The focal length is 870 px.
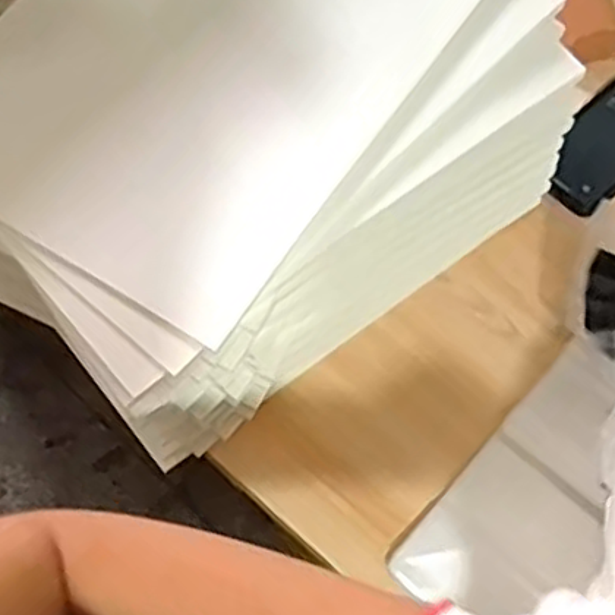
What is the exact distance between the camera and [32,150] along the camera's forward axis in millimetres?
590

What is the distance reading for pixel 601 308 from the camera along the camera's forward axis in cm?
66.0

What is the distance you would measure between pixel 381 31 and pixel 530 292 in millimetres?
245

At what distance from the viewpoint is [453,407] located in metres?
0.672

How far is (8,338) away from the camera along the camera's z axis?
1.655 m

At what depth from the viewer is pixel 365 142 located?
0.562m

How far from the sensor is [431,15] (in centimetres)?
60.6

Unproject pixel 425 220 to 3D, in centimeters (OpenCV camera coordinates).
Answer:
(8.2, -5.8, 61.7)

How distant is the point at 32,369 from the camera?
5.374 feet

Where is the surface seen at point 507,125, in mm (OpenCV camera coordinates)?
(131, -116, 593)

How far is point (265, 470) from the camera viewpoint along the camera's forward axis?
0.653m

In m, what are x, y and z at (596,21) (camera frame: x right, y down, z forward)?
(0.250, -0.242, 0.794)

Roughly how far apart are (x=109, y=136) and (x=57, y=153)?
3.5 centimetres

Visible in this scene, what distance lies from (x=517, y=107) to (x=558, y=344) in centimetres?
19.3

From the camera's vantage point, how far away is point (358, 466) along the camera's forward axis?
659mm

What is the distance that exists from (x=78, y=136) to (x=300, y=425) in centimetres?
26.2

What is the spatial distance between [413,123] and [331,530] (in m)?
0.289

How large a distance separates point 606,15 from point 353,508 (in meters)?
0.483
